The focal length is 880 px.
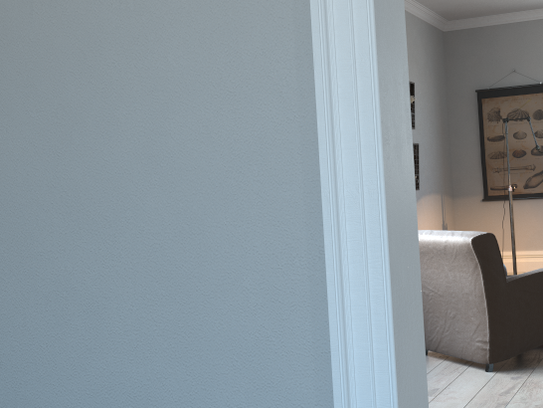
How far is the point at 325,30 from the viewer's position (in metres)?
1.86

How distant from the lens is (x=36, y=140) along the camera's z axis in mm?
2247

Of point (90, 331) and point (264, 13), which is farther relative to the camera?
point (90, 331)

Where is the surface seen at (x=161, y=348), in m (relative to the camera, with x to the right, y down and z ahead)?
(-0.26, 0.34, 2.11)

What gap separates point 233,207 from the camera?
2010 millimetres

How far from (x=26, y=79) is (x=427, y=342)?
12.6 ft

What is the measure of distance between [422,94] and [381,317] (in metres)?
6.59

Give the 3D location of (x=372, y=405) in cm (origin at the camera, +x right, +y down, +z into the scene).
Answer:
(21, 42, 186)

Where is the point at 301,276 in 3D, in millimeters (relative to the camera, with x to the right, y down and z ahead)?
(67, 158, 1942)

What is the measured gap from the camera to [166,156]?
6.83 ft

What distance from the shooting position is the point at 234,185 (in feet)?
6.59

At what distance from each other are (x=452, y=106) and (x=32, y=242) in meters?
7.30

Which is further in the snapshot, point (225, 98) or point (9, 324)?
point (9, 324)

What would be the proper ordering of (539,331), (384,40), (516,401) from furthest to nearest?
(539,331) > (516,401) > (384,40)

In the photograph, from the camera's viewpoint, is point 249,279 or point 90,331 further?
point 90,331

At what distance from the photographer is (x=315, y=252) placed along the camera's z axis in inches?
75.9

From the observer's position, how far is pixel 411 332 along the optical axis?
1.95 m

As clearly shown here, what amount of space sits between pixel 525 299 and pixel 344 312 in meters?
3.46

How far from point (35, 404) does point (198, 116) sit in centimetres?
86

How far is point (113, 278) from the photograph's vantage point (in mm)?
2160

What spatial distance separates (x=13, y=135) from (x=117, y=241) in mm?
413

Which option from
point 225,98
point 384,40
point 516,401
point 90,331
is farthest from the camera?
point 516,401

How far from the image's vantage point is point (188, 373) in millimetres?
2077
